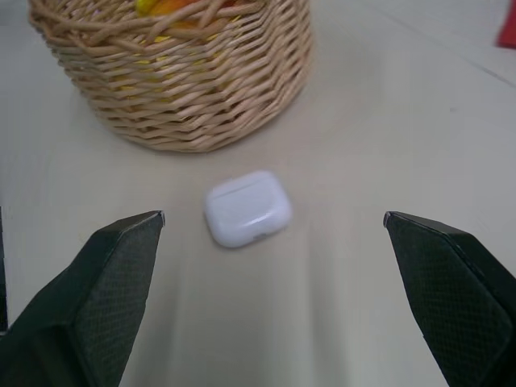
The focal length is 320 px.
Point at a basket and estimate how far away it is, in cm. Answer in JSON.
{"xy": [172, 86], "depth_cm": 20.0}
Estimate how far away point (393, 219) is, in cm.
9.8
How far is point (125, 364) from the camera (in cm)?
7.1
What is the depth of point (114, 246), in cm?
6.9
